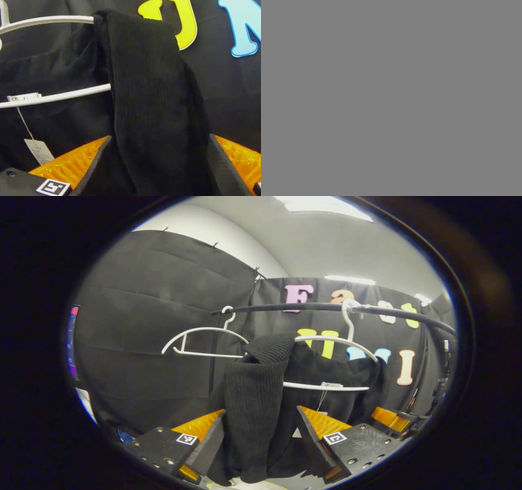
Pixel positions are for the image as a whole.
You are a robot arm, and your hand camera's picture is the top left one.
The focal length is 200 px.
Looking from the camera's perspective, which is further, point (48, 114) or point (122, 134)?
point (48, 114)

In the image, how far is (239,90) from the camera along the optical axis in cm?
63.8

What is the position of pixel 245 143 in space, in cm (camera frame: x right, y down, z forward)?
(44.8, 23.7, 66.0)

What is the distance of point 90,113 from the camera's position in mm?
207

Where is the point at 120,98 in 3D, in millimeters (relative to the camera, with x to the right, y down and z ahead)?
(-8, 0, 162)

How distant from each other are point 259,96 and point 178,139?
0.594 m

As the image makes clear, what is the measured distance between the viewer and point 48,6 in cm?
113.5

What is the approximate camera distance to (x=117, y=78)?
161mm

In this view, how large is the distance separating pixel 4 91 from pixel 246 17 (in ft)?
2.446

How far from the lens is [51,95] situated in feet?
0.669

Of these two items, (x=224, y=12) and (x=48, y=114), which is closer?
(x=48, y=114)

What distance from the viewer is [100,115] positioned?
0.673 feet

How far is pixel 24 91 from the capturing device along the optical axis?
21.3cm

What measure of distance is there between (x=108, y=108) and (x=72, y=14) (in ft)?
3.842

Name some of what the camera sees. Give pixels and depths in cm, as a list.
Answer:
- garment [150, 119]: 16.6 cm

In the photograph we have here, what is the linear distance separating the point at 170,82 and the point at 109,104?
7.1 centimetres

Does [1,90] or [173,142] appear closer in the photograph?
[173,142]

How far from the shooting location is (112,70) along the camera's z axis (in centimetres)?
16.5
